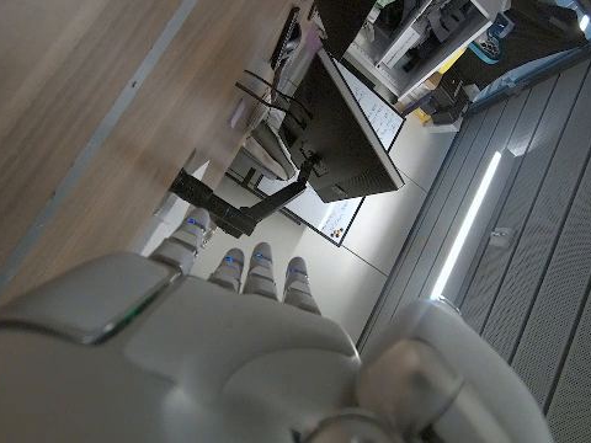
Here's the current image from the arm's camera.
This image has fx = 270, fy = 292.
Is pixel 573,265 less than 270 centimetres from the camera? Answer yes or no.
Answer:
Yes.
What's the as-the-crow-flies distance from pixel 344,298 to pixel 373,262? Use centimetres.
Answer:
Best guess: 41.4 centimetres.
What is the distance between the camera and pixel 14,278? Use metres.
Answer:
The camera is 0.251 metres from pixel 14,278.
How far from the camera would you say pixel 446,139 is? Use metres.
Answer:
About 2.716 metres.
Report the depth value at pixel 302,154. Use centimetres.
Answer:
That's 102.4 centimetres.
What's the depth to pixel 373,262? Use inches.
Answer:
I'd say 98.3 inches.
